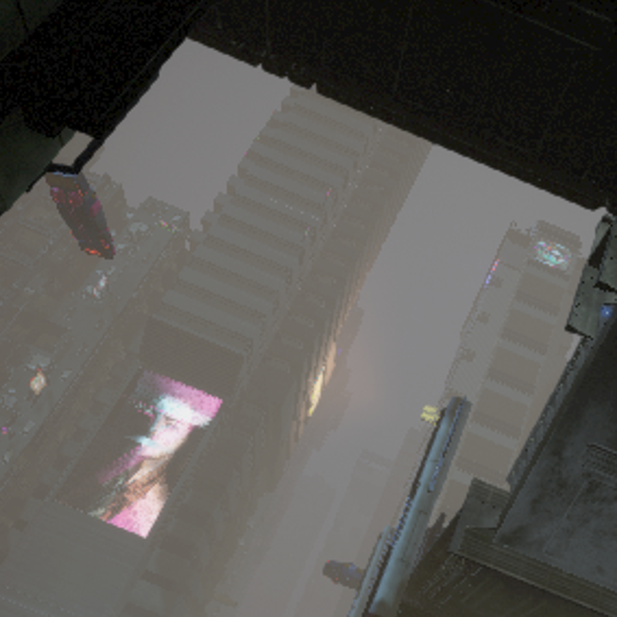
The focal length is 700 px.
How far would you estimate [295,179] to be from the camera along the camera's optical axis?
258ft

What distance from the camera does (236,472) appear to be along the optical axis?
6717 cm

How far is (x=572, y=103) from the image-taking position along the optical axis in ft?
32.2

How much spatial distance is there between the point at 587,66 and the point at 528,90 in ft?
2.82

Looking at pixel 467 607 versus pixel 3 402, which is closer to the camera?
pixel 467 607

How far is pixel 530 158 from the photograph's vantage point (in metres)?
10.8

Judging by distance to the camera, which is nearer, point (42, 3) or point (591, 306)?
point (42, 3)

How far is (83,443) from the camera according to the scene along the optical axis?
62.5m

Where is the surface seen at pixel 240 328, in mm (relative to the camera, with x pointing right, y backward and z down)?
(-5887, -66942, 2220)

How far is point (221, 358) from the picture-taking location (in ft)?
216

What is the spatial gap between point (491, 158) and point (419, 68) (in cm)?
164

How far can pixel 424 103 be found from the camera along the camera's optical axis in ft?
35.8

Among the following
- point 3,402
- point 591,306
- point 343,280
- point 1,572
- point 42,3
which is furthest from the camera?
point 343,280

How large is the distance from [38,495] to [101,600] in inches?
501

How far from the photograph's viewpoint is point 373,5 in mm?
10232

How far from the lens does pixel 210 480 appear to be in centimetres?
6436

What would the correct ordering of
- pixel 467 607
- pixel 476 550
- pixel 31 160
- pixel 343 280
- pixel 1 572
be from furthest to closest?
pixel 343 280 → pixel 1 572 → pixel 467 607 → pixel 476 550 → pixel 31 160

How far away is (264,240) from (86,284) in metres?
17.8

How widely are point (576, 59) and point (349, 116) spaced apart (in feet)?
253

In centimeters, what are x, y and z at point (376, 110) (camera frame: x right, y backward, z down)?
(115, -1185, -301)

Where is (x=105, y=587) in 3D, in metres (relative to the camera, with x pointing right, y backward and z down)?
(-16.08, -55.25, 22.32)

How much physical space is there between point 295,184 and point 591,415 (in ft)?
219

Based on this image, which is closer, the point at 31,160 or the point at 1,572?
the point at 31,160
